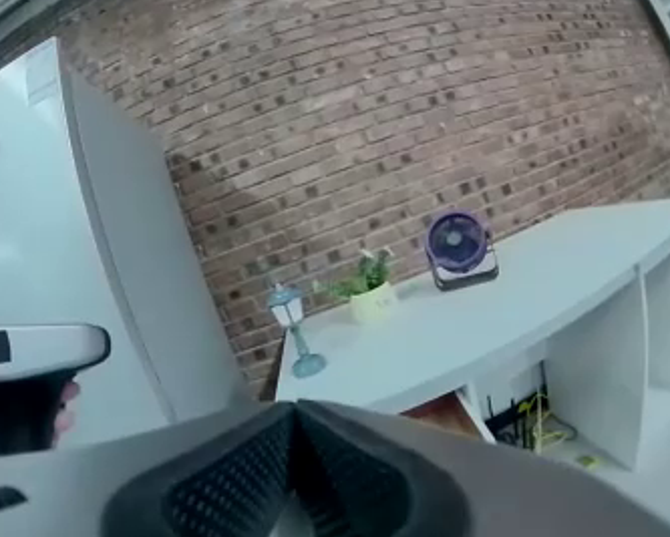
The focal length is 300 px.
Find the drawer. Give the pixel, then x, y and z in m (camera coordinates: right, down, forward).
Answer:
(457, 417), at (0.257, 0.306, 0.583)

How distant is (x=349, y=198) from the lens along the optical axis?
1.010 metres

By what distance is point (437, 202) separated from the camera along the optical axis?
1.051 m

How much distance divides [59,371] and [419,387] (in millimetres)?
450

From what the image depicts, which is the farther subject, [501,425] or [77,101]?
[501,425]

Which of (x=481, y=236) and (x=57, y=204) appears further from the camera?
(x=481, y=236)

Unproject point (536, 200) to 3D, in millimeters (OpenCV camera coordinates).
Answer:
(812, -263, 1105)

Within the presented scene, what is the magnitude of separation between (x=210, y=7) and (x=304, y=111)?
0.607 metres

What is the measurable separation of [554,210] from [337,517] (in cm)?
141.2

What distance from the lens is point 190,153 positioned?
927 millimetres

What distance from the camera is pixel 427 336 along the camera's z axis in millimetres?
586

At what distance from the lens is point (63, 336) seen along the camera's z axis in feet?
0.426

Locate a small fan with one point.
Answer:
(453, 246)

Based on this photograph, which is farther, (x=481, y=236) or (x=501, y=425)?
(x=501, y=425)

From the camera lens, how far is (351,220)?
101.8 centimetres

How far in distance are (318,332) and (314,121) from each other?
700mm

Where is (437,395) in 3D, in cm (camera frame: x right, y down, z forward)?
(16.7, 20.2, 46.4)

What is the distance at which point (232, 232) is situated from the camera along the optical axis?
0.969 m

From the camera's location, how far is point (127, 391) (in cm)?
38.2
